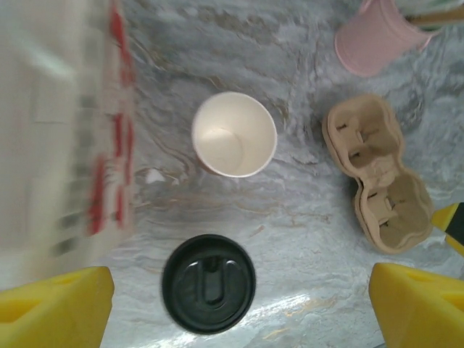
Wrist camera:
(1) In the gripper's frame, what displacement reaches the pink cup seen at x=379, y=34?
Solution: 0.182 metres to the right, 0.078 metres up, 0.342 metres forward
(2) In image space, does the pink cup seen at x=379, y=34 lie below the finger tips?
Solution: no
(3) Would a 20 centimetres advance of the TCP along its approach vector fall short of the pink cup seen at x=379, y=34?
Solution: yes
